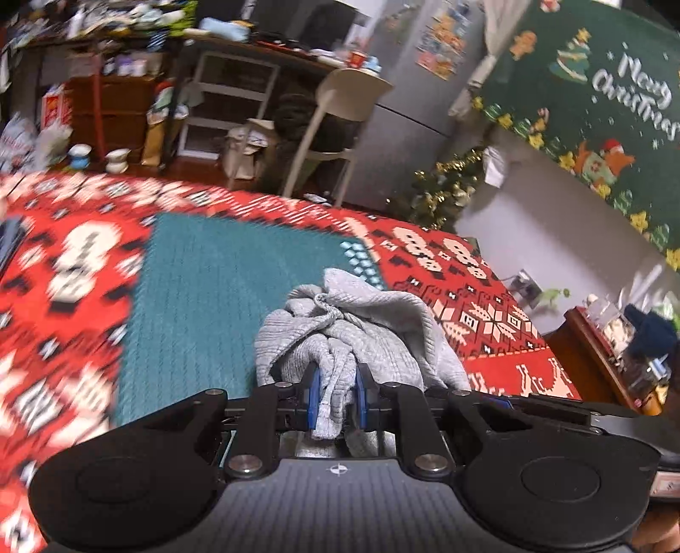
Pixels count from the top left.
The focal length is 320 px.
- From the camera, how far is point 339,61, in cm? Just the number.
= 129.8
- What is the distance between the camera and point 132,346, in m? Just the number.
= 0.213
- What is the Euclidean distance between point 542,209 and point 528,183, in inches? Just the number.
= 5.9
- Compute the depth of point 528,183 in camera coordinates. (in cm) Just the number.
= 119.6
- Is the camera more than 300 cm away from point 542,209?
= No
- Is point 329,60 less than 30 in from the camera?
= No
